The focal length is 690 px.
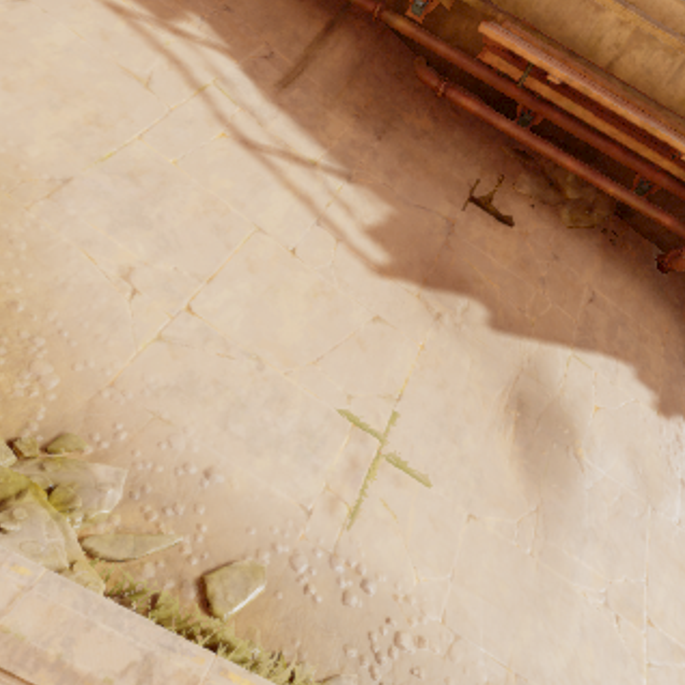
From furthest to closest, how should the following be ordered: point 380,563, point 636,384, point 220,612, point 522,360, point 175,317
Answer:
point 636,384 → point 522,360 → point 175,317 → point 380,563 → point 220,612

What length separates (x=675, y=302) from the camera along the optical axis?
25.0 ft

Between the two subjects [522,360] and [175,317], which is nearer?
[175,317]

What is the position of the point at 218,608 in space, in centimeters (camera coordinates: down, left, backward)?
(132, 58, -380)

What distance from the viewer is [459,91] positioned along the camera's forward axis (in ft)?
23.7

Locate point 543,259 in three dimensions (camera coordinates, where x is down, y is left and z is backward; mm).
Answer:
(-895, -2180, -7079)

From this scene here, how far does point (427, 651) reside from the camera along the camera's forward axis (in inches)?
168

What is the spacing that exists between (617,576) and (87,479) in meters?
3.97

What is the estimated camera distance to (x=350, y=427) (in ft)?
16.6

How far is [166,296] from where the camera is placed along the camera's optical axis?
496 cm

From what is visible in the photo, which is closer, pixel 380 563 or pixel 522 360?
pixel 380 563

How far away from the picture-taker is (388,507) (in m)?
4.80

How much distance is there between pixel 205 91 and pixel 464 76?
2.99 meters

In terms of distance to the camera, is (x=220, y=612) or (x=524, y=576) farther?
(x=524, y=576)

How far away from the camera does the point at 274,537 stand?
4267mm

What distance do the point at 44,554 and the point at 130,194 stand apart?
2.77 metres

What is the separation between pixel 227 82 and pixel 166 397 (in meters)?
3.25

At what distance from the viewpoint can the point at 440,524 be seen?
4921 millimetres

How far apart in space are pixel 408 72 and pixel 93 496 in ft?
18.2

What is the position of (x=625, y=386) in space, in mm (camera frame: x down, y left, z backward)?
(444, -2894, -6699)

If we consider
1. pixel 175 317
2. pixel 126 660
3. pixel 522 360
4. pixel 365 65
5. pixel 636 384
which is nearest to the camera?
pixel 126 660

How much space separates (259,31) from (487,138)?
267cm

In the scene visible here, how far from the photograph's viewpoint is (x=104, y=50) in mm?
5805
